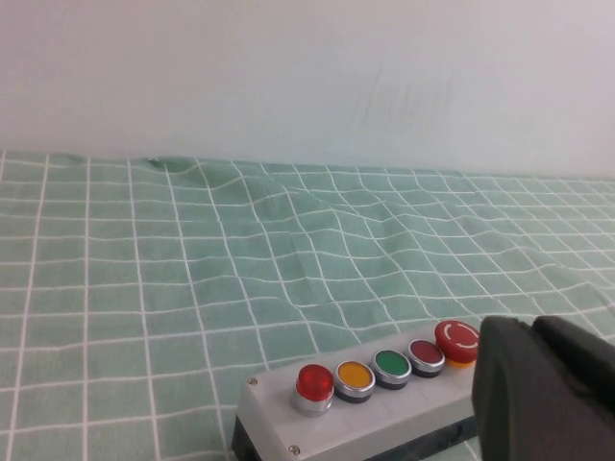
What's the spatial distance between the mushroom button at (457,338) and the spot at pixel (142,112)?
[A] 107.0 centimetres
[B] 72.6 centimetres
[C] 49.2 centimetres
C
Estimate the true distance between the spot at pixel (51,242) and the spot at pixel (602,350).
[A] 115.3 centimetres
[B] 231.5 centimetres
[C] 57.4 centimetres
C
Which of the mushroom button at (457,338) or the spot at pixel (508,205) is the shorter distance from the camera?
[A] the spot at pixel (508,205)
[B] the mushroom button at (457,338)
B
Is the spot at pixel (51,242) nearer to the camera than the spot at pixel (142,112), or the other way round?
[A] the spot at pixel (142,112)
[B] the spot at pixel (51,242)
B
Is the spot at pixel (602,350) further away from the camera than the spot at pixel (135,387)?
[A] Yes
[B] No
B
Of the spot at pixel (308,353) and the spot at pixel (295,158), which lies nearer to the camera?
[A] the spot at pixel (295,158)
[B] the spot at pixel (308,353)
B
